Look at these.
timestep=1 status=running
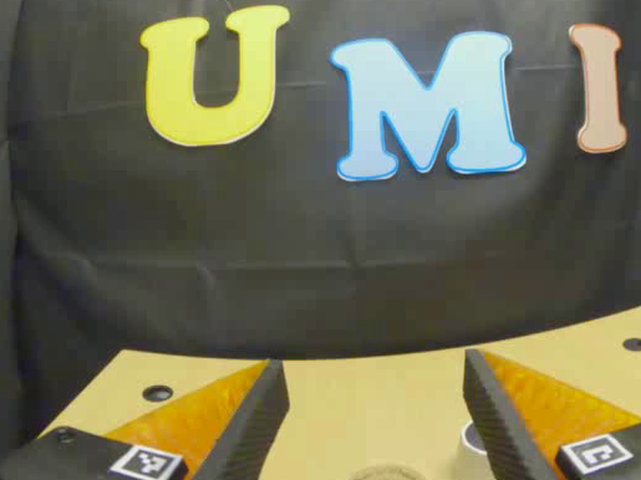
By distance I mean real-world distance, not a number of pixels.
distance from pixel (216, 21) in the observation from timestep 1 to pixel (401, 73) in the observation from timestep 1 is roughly 0.334 metres
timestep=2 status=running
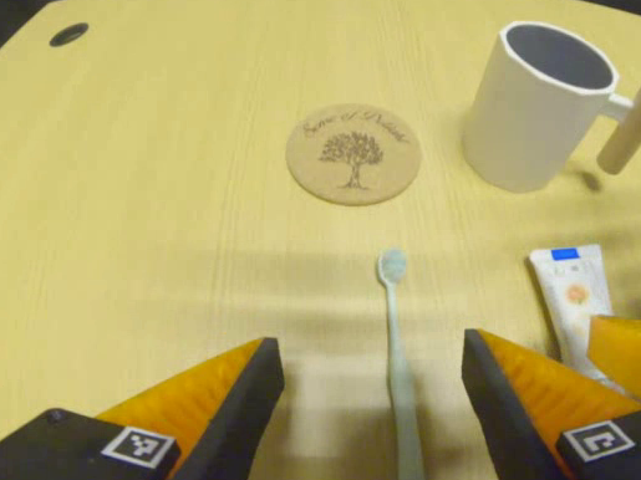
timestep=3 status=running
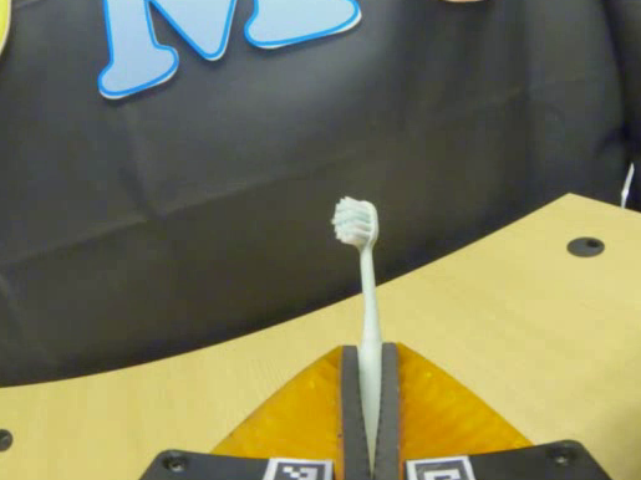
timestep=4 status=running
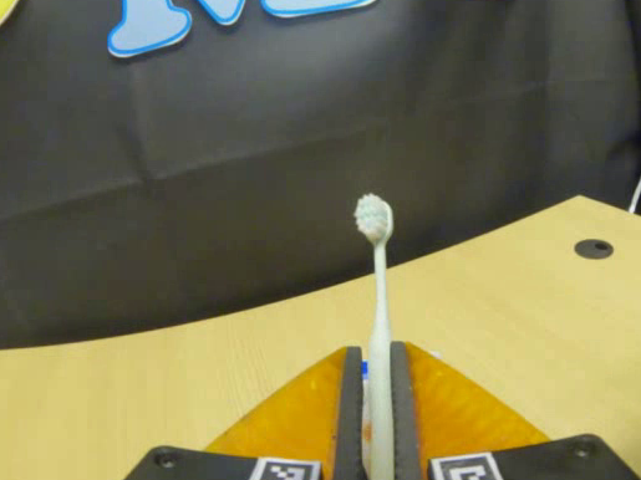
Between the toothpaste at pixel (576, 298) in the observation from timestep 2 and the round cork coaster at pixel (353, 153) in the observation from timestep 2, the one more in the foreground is the toothpaste.
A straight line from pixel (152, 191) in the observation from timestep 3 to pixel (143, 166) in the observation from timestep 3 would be 0.042 metres long.
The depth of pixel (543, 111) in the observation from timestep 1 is 0.531 metres.
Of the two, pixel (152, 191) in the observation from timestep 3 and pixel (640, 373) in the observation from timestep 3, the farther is pixel (152, 191) in the observation from timestep 3.
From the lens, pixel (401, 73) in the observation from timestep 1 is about 0.548 metres away.
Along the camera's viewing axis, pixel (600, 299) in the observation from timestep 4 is 0.375 metres out.
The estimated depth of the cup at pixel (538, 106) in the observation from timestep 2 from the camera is 0.176 metres.
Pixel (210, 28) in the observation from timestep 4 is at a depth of 0.435 metres.
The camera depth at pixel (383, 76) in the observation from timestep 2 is 0.294 metres.
